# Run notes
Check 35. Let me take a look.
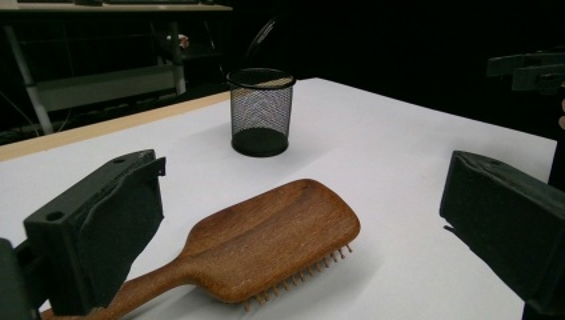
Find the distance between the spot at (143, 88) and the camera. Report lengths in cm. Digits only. 152.6
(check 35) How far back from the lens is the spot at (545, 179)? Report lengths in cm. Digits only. 39.4
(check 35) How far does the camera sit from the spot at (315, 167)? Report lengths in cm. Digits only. 38.2
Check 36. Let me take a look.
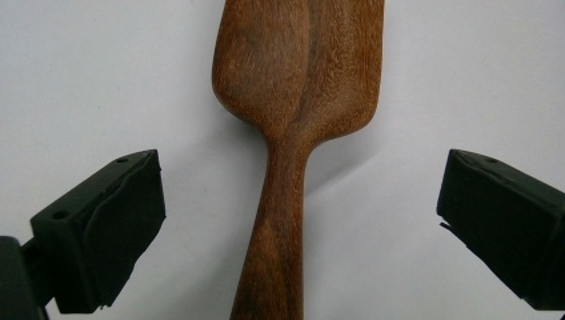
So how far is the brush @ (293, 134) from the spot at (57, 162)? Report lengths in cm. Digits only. 11.7
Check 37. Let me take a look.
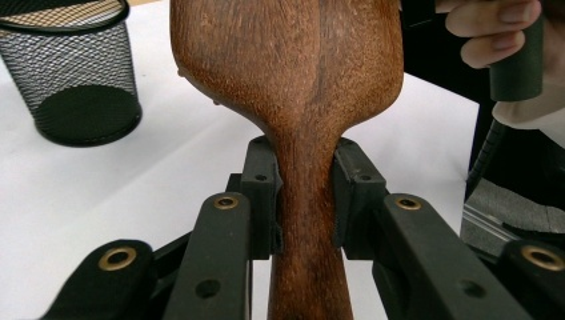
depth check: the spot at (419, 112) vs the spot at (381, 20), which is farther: spot at (419, 112)
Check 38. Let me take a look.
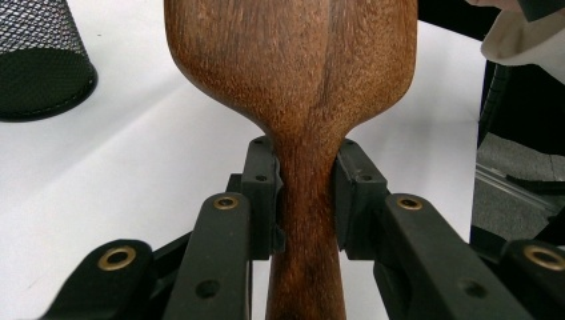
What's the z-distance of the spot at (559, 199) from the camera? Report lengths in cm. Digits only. 116.9
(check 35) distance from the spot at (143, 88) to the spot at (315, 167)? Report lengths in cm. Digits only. 143.8
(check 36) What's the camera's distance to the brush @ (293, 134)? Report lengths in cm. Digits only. 12.8
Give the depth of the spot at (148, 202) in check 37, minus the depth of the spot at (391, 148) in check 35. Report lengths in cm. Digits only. -22.8
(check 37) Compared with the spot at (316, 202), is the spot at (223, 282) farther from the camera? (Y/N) N.
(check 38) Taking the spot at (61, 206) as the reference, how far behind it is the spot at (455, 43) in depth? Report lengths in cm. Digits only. 21.9
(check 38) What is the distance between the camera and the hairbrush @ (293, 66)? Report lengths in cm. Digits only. 8.3
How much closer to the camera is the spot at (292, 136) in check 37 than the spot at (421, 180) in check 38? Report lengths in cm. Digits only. 13.6
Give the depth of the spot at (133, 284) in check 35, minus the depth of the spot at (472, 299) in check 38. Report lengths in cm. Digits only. 14.2
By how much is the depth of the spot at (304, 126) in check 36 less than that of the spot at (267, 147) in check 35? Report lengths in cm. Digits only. 26.3
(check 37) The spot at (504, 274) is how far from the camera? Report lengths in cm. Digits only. 5.9
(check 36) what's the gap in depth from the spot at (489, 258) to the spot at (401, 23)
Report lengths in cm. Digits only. 13.1
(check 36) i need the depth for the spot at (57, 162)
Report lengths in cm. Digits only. 14.1
